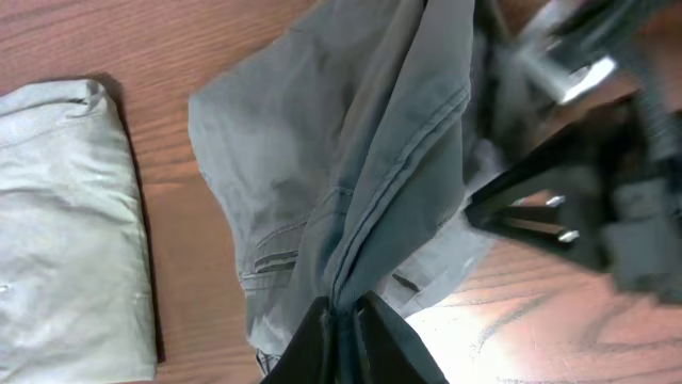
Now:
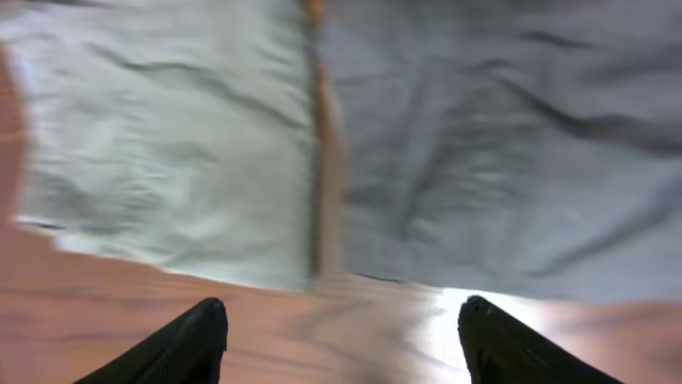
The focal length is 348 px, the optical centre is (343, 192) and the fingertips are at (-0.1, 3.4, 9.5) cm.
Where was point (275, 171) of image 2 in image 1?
[106, 265]
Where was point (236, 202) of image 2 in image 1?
[73, 301]
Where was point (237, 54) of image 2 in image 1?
[67, 173]
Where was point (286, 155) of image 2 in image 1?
[115, 249]
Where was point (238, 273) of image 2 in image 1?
[76, 374]
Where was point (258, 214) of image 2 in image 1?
[93, 309]
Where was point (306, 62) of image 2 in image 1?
[130, 171]
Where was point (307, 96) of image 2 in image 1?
[131, 198]
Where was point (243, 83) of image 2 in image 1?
[74, 195]
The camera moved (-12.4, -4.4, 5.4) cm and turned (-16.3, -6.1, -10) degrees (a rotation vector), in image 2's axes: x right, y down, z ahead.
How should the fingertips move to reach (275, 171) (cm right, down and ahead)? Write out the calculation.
In image 1: (106, 265)
Lens distortion: small
Without the rotation = (106, 265) rotated by (16.3, 6.1, 10) degrees = (157, 128)
Shift in x = 157 - 275 = -118 px
Pixels from centre = 157 - 343 = -186 px
Depth = (focal length * move right - pixels from centre * move ahead) / shift = (348 * (-12.4) - (-186) * 5.4) / (-118) = (-4315.2 - (-1004.4)) / (-118) = -3310.8 / (-118) = 28.1 cm
Right of the camera = (x - centre x) * depth / focal length = (275 - 343) * 28.1 / 348 = -5.5 cm
Down from the camera = (y - centre y) * depth / focal length = (171 - 192) * 28.1 / 348 = -1.7 cm
Offset = (right, down, depth) - fingertips = (-5.5, -1.7, 28.1) - (-0.1, 3.4, 9.5) = (-5.4, -5.1, 18.6) cm
Would closing now pinch that exact spot? no
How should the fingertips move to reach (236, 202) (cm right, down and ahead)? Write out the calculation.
In image 1: (73, 301)
Lens distortion: small
Without the rotation = (73, 301) rotated by (16.3, 6.1, 10) degrees = (129, 155)
Shift in x = 129 - 236 = -107 px
Pixels from centre = 129 - 343 = -214 px
Depth = (focal length * move right - pixels from centre * move ahead) / shift = (348 * (-12.4) - (-214) * 5.4) / (-107) = (-4315.2 - (-1155.6)) / (-107) = -3159.6 / (-107) = 29.5 cm
Right of the camera = (x - centre x) * depth / focal length = (236 - 343) * 29.5 / 348 = -9.1 cm
Down from the camera = (y - centre y) * depth / focal length = (202 - 192) * 29.5 / 348 = 0.8 cm
Offset = (right, down, depth) - fingertips = (-9.1, 0.8, 29.5) - (-0.1, 3.4, 9.5) = (-9.0, -2.6, 20.0) cm
Would closing now pinch that exact spot? no
